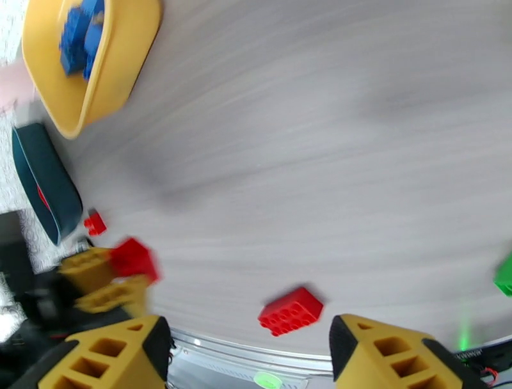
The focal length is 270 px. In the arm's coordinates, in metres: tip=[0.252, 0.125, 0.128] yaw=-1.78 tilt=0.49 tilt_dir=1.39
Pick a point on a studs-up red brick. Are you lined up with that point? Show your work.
Studs-up red brick: pixel (296, 311)
Where the gripper would land: (335, 197)
Error right in the image ≈ -0.013 m
Error up in the image ≈ -0.108 m
Image right, in the arm's axes = (cos(yaw), sin(yaw)) = (cos(-1.78), sin(-1.78)) = (-0.208, -0.978)
Image up, in the arm's axes = (-sin(yaw), cos(yaw)) = (0.978, -0.208)
Move = error right × image right + error up × image up = -0.013 × (-0.208, -0.978) + (-0.108) × (0.978, -0.208) = (-0.103, 0.035) m
New position = tip + move = (0.252, 0.125) + (-0.103, 0.035) = (0.149, 0.160) m
Distance to move = √((-0.103)² + 0.035²) = 0.109 m
Lined up (within 0.02 m)? 0.109 ≥ 0.02, so no
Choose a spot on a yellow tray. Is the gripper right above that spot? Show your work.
Yellow tray: pixel (75, 102)
Where the gripper would land: (335, 197)
Error right in the image ≈ -0.256 m
Error up in the image ≈ 0.072 m
Image right, in the arm's axes = (cos(yaw), sin(yaw)) = (cos(-1.78), sin(-1.78)) = (-0.208, -0.978)
Image up, in the arm's axes = (-sin(yaw), cos(yaw)) = (0.978, -0.208)
Move = error right × image right + error up × image up = -0.256 × (-0.208, -0.978) + 0.072 × (0.978, -0.208) = (0.124, 0.235) m
New position = tip + move = (0.252, 0.125) + (0.124, 0.235) = (0.376, 0.360) m
Distance to move = √(0.124² + 0.235²) = 0.266 m
Lined up (within 0.02 m)? 0.266 ≥ 0.02, so no
